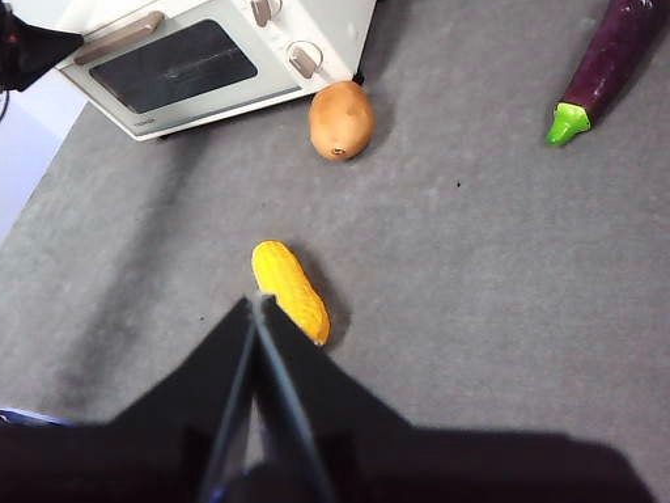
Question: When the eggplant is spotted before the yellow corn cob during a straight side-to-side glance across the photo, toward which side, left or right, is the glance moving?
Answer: Left.

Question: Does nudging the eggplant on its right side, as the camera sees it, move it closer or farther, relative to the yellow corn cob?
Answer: Closer.

